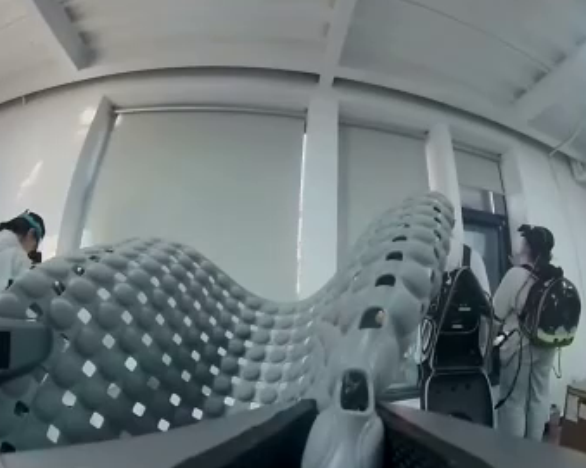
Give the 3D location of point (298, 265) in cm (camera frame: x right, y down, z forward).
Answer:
(2.8, 18.7, 156.8)

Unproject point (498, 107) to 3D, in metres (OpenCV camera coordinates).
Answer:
(1.677, -1.159, 1.721)

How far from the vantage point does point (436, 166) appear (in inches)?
70.82

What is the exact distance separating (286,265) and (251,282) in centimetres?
23.6

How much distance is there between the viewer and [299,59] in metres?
1.657

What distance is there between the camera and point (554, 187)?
1783mm

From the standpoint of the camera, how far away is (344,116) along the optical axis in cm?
193.3

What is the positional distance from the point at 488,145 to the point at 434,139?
2.144 ft

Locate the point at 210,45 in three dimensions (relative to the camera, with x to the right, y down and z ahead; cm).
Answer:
(-60.2, -129.2, 163.7)

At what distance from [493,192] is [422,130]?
2.796 feet

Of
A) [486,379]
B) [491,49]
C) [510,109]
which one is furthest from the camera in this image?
[510,109]

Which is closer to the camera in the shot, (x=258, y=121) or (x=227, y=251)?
(x=227, y=251)

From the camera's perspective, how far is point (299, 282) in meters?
1.493

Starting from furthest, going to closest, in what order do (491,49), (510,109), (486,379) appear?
(510,109)
(491,49)
(486,379)

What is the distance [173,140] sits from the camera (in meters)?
1.799

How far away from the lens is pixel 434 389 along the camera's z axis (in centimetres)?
89.0

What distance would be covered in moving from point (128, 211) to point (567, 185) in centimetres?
392.5

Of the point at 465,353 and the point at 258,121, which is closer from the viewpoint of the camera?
the point at 465,353

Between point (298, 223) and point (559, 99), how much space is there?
228.1 cm

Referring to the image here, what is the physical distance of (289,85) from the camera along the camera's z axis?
1765 mm

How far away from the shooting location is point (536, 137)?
176.6 cm

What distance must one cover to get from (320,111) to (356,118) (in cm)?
33.5
